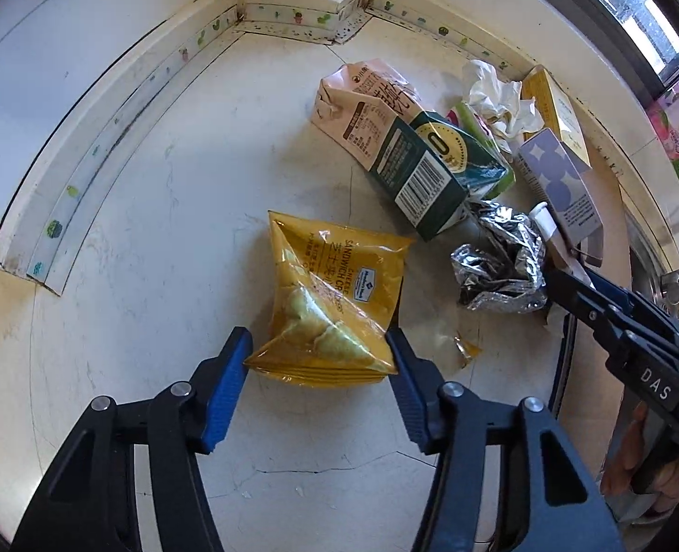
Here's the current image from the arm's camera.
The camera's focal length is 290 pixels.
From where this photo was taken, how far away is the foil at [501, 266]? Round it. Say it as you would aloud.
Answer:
Thirteen centimetres.
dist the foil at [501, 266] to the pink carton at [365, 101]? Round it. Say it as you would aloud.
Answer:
Eleven centimetres.
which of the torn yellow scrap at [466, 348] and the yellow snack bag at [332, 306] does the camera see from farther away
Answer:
The torn yellow scrap.
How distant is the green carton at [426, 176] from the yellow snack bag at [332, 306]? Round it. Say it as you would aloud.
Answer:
Seven centimetres.
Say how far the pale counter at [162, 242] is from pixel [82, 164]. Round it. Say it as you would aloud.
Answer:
Seven centimetres.
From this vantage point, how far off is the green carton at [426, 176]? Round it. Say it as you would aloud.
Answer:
Twelve centimetres.
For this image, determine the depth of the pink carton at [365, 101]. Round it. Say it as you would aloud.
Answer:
Thirteen centimetres.
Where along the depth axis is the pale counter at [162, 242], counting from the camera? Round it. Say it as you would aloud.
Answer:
Thirteen centimetres.
